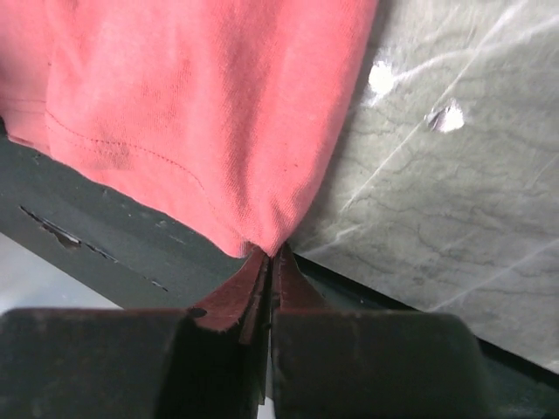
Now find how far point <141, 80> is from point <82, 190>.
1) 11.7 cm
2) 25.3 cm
1) 11.7 cm
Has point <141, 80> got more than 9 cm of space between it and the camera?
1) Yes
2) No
1) Yes
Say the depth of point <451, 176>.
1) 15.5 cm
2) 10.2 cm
2) 10.2 cm
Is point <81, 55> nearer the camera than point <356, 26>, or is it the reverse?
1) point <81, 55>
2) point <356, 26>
2) point <356, 26>
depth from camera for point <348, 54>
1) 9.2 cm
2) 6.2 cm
1) 9.2 cm
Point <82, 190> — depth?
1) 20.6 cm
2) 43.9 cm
1) 20.6 cm
